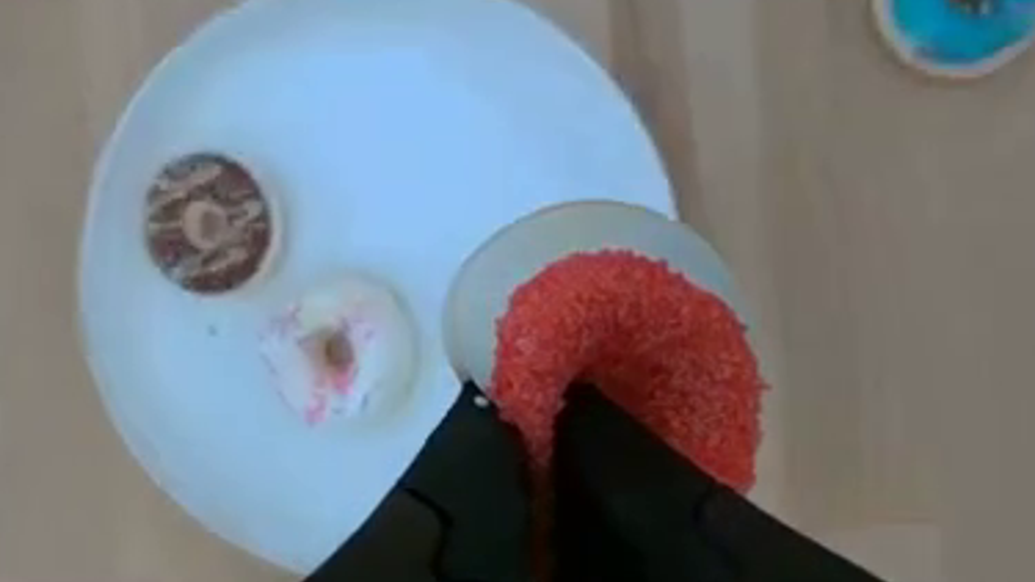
The estimated width of the small brown donut is 4.5 cm.
The estimated depth of the small brown donut from the camera is 29.7 cm.
The camera is separated from the plate near 415,111 by 29.9 cm.
